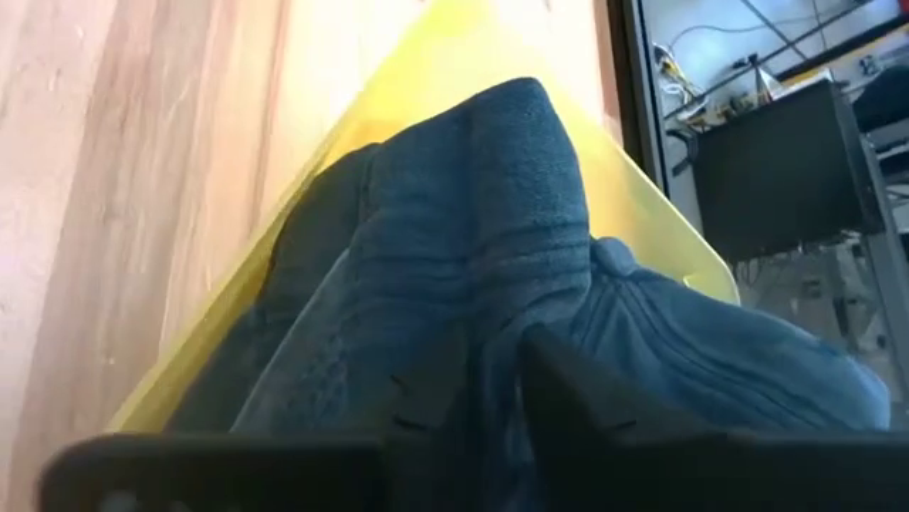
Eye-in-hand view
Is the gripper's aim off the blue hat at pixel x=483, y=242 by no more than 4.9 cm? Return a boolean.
True
